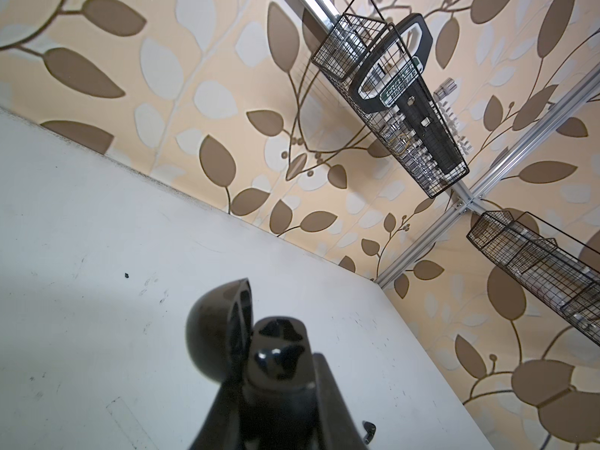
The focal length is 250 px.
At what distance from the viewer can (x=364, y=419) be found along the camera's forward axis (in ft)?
1.30

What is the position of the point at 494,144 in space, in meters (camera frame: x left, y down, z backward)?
(-0.593, -0.233, -0.826)

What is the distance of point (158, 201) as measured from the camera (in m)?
0.44

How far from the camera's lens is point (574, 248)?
701 mm

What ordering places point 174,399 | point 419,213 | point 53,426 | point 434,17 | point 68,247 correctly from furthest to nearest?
point 419,213, point 434,17, point 68,247, point 174,399, point 53,426

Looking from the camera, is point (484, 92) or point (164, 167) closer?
point (164, 167)

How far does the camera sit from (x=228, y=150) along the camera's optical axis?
53.7 cm

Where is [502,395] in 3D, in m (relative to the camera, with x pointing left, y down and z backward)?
(-0.524, 0.418, -0.703)

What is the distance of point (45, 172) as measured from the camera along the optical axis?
315mm

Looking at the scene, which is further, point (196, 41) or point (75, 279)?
point (196, 41)

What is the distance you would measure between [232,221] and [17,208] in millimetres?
358

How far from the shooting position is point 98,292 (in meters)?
0.25

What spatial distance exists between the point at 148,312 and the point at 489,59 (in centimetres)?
87.1

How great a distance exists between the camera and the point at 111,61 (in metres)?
0.39

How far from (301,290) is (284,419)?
50.4cm

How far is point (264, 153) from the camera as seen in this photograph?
0.57m

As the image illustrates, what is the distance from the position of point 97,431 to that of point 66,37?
49.6 cm
